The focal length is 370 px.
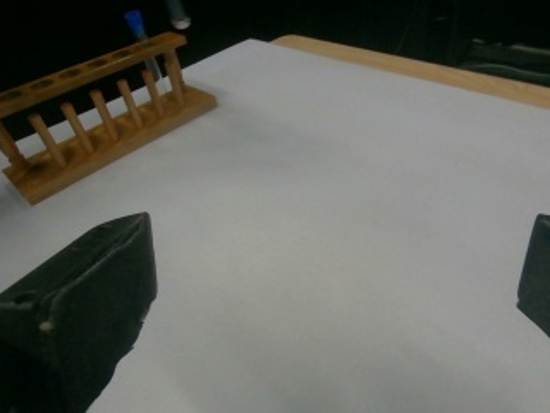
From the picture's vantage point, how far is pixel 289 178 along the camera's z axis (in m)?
0.363

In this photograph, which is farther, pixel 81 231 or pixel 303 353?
pixel 81 231

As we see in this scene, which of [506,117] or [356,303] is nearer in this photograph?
[356,303]

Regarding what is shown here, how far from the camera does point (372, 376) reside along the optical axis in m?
0.214

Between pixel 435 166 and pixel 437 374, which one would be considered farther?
pixel 435 166

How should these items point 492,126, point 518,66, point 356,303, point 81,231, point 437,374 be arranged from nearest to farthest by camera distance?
1. point 437,374
2. point 356,303
3. point 81,231
4. point 492,126
5. point 518,66

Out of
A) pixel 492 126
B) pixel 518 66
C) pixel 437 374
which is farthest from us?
pixel 518 66

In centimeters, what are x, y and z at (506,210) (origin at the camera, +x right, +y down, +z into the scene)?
(18.9, 0.4, 29.2)

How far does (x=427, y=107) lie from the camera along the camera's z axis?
0.425 meters

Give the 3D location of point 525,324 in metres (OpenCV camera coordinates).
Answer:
(0.155, 0.073, 0.221)

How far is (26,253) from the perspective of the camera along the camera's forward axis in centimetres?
33.4

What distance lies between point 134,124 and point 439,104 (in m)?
0.358

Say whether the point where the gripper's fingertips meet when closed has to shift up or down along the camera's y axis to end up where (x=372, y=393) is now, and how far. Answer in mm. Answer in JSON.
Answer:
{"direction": "down", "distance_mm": 99}

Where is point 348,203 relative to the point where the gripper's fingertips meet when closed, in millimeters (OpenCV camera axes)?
(48, -9, 213)

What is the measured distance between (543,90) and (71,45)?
0.816 metres

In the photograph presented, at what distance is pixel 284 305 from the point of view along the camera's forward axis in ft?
0.848

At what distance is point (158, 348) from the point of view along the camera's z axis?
24.8 centimetres

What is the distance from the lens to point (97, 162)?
41.1cm

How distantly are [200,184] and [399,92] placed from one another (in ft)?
0.903

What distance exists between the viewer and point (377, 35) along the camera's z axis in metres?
1.561

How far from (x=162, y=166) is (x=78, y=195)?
0.283 ft

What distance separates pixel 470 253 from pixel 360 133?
0.610ft

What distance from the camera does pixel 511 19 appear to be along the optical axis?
5.936ft

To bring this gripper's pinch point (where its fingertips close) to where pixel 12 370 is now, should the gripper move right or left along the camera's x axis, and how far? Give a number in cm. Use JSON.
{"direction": "left", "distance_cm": 5.5}

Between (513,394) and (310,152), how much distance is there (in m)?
0.268

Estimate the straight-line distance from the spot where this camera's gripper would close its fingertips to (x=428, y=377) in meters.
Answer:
0.152

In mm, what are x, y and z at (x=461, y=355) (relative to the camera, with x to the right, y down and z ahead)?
(111, 88, 214)
